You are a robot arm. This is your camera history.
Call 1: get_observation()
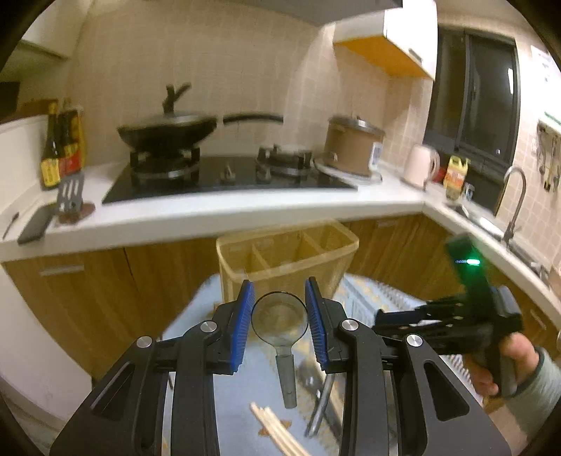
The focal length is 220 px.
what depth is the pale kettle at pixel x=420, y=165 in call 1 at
36.3 inches
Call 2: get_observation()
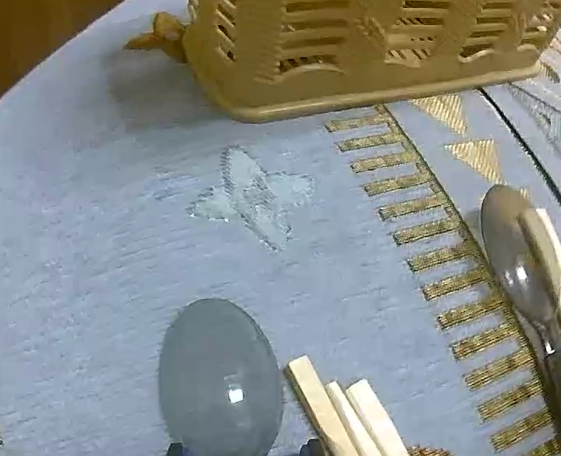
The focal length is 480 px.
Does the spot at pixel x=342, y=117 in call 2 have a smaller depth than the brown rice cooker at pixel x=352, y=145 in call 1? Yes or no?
Yes
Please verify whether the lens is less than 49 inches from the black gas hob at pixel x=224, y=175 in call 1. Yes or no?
Yes
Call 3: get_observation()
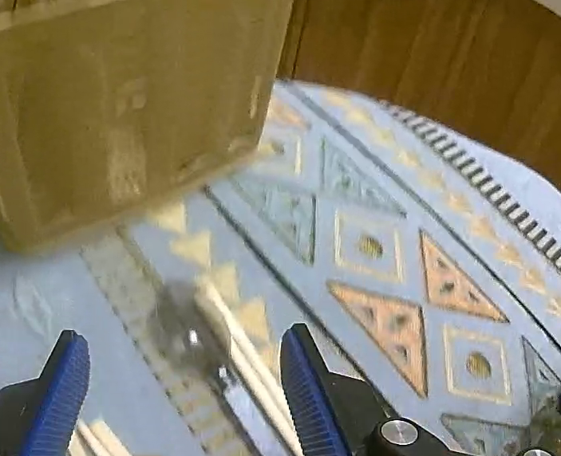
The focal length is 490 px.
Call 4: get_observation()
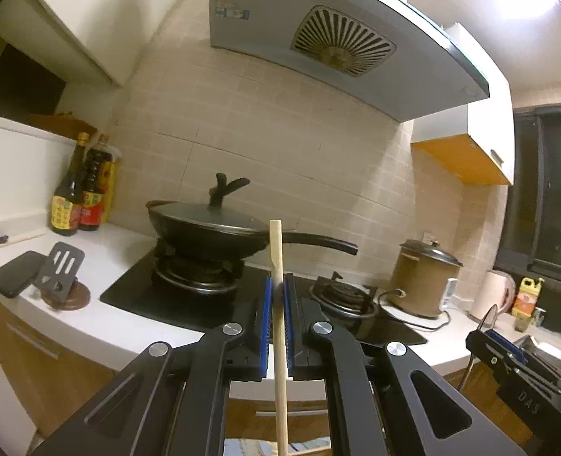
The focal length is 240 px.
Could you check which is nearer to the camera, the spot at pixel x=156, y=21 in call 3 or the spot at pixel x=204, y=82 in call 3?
The spot at pixel x=156, y=21 in call 3
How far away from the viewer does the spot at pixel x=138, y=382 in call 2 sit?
5.0 inches
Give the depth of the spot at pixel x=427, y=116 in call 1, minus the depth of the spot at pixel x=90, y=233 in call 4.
22.5 inches
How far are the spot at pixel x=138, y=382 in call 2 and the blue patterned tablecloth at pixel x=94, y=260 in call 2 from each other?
1.7 inches
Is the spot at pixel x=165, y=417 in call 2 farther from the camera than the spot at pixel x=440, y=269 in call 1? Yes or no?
No
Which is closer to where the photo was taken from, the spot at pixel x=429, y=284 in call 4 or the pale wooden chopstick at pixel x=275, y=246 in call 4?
The pale wooden chopstick at pixel x=275, y=246 in call 4
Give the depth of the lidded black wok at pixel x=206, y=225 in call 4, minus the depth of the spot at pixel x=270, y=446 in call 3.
7.6 inches
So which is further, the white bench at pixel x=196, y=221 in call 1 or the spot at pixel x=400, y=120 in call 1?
The spot at pixel x=400, y=120 in call 1
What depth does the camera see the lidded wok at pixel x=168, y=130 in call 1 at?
16.8 inches
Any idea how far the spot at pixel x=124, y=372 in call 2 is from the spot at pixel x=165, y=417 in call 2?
0.7 inches
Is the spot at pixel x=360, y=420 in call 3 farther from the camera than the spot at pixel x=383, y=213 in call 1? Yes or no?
No
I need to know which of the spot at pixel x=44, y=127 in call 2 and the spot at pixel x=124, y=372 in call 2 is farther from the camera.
The spot at pixel x=44, y=127 in call 2
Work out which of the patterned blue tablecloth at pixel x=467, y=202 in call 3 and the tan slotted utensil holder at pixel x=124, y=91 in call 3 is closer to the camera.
The tan slotted utensil holder
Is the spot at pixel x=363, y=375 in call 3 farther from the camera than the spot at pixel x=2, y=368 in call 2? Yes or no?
Yes
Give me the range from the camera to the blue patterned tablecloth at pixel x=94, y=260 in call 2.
5.8 inches
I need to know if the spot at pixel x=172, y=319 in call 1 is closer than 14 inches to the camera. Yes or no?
No
